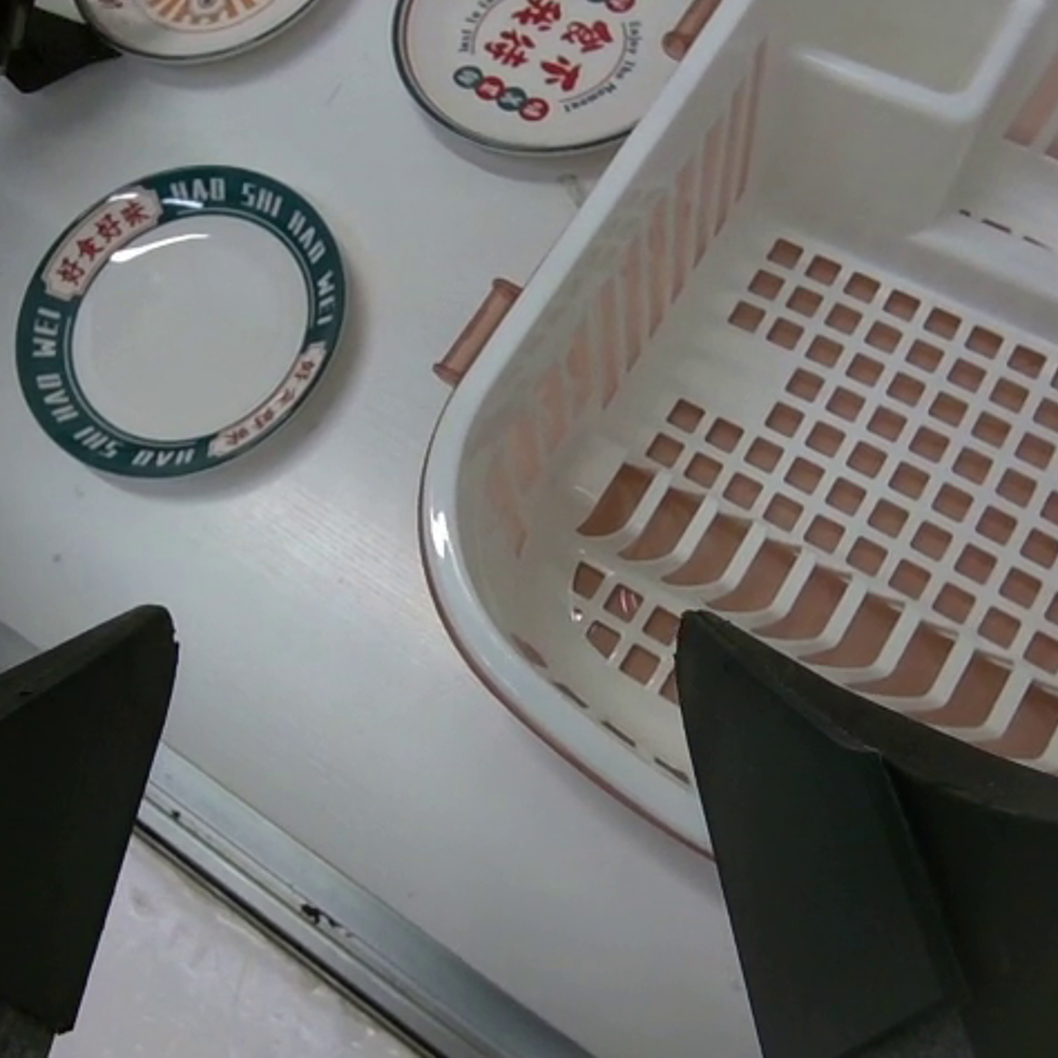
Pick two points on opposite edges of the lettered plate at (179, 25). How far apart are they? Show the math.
Actual size: about 13.9 cm
Opposite edges: (90, 24), (291, 24)
Size in pixels = 291 - 90 = 201 px
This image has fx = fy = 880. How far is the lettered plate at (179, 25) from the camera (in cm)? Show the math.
Distance = focal length * actual size / size in pixels = 880 * 13.9 / 201 = 60.9 cm
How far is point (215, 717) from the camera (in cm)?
45.3
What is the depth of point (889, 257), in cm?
45.2
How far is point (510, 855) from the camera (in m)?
0.415
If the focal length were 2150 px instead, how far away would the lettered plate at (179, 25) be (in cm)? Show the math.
Distance = focal length * actual size / size in pixels = 2150 * 13.9 / 201 = 148.7 cm
